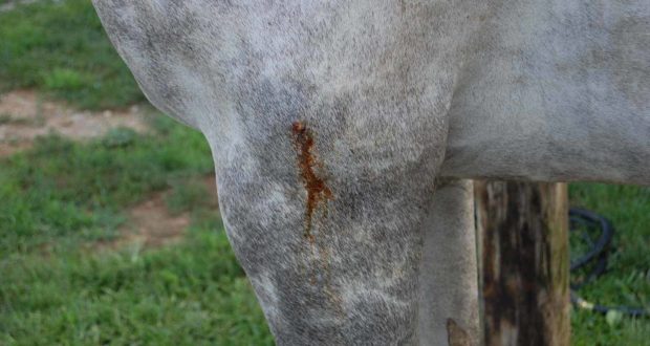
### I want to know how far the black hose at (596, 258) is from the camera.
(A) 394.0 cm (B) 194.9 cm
(A) 394.0 cm

